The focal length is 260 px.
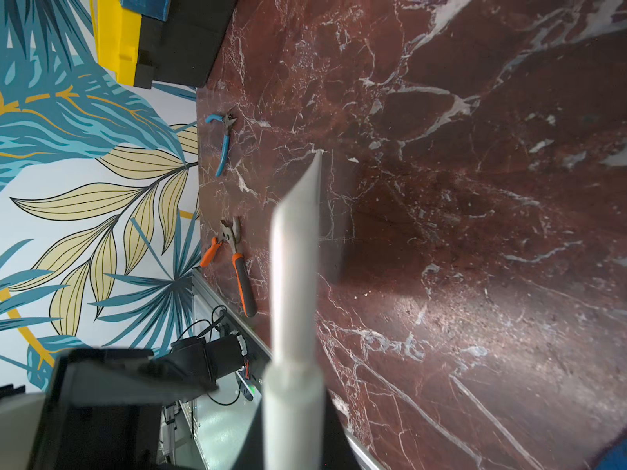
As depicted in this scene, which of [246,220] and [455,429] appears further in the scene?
[246,220]

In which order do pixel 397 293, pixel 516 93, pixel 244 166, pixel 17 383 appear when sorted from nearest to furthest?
pixel 516 93 < pixel 397 293 < pixel 244 166 < pixel 17 383

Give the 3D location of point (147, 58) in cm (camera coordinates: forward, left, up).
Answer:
(41.3, 27.6, 27.2)

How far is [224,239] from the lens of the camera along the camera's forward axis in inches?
20.52

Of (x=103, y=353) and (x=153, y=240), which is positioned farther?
(x=153, y=240)

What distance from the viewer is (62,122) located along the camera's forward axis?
0.48 meters

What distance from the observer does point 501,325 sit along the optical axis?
0.20 metres

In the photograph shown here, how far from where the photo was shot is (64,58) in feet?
1.52

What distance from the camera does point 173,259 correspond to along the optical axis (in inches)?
26.99

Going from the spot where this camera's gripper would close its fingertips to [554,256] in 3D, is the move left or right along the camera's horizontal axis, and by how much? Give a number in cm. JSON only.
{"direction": "right", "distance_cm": 15.3}

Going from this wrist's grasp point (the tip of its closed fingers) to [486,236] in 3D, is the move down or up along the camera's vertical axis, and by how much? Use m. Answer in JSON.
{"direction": "up", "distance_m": 0.049}

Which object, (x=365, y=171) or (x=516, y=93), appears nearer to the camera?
(x=516, y=93)

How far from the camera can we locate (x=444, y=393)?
23.4 cm

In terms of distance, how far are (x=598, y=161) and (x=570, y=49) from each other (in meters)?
0.06

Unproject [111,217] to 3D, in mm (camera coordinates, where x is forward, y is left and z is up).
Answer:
(568, 464, 37)

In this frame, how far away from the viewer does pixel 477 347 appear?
0.21 metres

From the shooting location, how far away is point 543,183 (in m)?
0.17

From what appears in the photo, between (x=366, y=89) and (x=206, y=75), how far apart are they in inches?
15.60

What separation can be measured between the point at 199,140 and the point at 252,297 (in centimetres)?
36.2

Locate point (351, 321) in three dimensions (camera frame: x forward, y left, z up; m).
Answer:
(0.302, -0.041, -0.090)

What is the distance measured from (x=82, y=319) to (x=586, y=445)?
81.0 centimetres

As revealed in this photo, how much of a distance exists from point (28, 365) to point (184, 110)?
0.63m

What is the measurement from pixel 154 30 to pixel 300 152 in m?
0.30

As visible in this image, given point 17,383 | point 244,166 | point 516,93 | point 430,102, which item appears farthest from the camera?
point 17,383

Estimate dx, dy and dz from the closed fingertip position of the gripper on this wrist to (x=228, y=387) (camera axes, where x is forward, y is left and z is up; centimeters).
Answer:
(49.4, 18.8, -27.3)

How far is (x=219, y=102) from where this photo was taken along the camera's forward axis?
19.29 inches

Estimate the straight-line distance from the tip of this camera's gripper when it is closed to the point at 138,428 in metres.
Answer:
0.16
